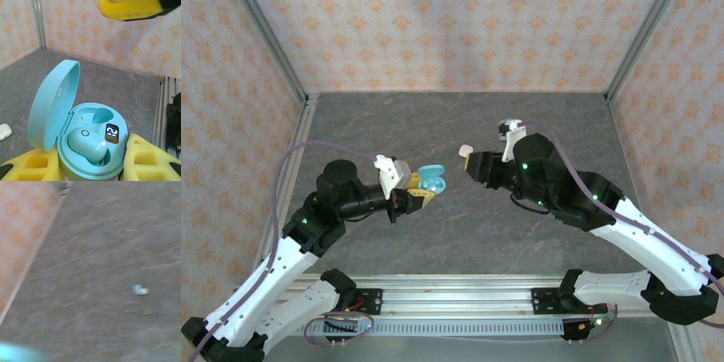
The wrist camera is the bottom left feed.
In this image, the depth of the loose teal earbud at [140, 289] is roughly 20.8 inches.
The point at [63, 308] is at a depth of 24.4 inches.
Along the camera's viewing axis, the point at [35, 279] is 28.7 inches out.
